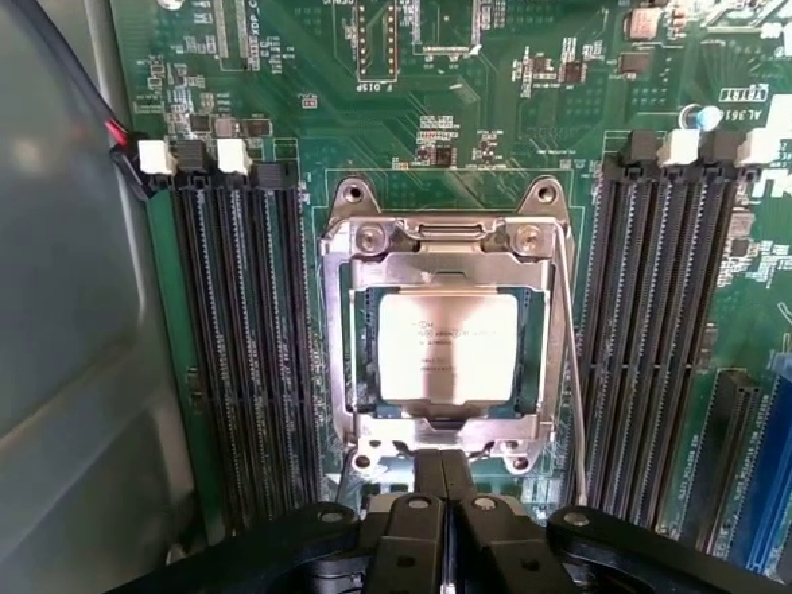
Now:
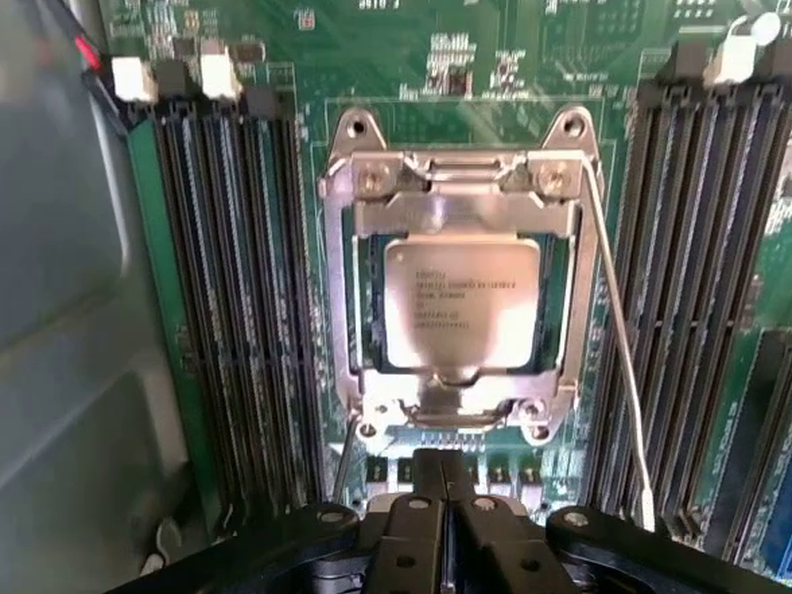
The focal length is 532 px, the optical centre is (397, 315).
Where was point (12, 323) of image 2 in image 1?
[50, 377]
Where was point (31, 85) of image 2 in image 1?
[69, 166]
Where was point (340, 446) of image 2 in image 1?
[336, 476]
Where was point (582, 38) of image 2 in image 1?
[553, 119]
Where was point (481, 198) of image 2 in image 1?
[465, 256]
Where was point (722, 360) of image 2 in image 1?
[683, 398]
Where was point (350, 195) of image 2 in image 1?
[348, 253]
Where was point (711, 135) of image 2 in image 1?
[666, 205]
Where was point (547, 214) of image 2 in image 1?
[524, 271]
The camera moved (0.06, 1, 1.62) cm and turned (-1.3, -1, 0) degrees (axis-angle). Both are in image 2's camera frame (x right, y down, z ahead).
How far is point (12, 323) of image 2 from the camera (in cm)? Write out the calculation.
In image 1: (50, 377)
Lens distortion: small
With the camera's turn undone = (50, 377) rotated by (1.3, 1, 0) degrees = (64, 364)
Parallax in x = 64 - 12 = 52 px
Pixels from centre = 64 - 397 = -333 px
Depth = (focal length · move right - pixels from centre · move ahead) / parallax = (532 · 0.06 - (-333) · 1.62) / 52 = (31.92 - (-539.46)) / 52 = 571.38 / 52 = 11.0 cm
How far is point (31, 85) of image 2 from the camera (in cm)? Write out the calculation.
In image 1: (69, 166)
Lens distortion: small
With the camera's turn undone = (69, 166) rotated by (1.3, 1, 0) degrees = (80, 155)
Parallax in y = 155 - 85 = 70 px
Pixels from centre = 155 - 315 = -160 px
Depth = (focal length · move down - pixels from centre · move ahead) / parallax = (532 · 1 - (-160) · 1.62) / 70 = (532 - (-259.2)) / 70 = 791.2 / 70 = 11.3 cm
